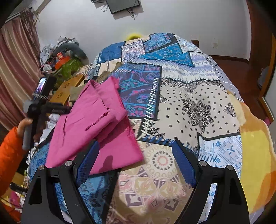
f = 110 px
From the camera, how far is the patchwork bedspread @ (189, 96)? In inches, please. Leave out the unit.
11.6
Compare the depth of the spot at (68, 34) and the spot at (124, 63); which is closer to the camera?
spot at (124, 63)
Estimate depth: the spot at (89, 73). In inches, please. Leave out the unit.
26.3
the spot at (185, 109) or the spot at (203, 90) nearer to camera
spot at (185, 109)
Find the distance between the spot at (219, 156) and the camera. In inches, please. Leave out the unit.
6.3
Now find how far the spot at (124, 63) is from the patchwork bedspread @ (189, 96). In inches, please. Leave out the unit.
20.4
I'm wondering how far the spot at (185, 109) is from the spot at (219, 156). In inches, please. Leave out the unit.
5.4
